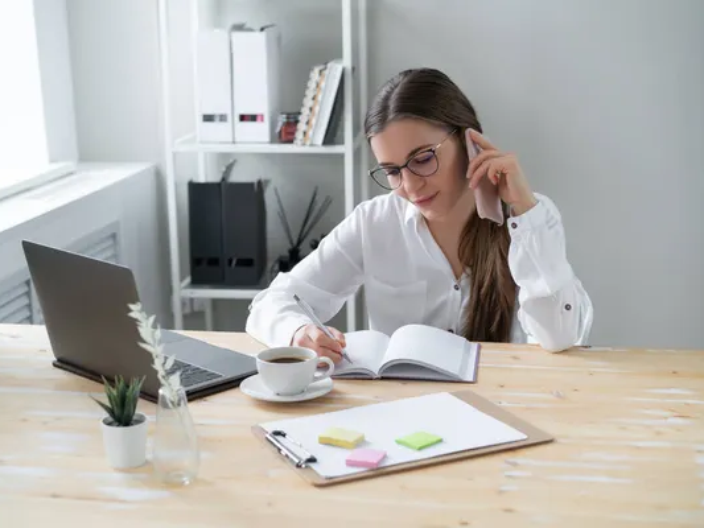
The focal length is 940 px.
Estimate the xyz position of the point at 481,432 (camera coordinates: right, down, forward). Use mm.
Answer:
(177, 231, 1296)

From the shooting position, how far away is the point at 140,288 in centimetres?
318

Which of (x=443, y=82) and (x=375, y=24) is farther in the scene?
(x=375, y=24)

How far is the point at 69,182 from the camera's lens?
2.92 metres

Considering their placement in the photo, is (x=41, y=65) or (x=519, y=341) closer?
(x=519, y=341)

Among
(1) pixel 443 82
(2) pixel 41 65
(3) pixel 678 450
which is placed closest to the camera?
(3) pixel 678 450

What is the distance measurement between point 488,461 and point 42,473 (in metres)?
0.57

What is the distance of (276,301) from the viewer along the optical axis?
1823 millimetres

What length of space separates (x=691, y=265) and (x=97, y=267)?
2387mm

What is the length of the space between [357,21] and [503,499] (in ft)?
7.43

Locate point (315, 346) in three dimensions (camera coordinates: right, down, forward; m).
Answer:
(-0.06, 0.14, 1.59)

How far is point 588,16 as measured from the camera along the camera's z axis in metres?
3.04

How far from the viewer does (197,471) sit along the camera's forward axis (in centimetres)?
118

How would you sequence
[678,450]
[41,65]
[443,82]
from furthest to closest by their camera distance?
[41,65]
[443,82]
[678,450]

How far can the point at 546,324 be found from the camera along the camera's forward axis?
1692mm

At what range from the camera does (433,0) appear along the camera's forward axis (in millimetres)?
3062

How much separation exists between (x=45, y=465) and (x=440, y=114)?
3.36 feet

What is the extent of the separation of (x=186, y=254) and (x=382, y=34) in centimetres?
103

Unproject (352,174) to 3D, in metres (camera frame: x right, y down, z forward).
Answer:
(0.00, -0.28, 2.94)

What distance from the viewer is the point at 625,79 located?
10.1 feet

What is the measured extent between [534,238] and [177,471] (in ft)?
2.82

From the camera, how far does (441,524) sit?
1048 millimetres

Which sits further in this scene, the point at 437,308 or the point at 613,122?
the point at 613,122
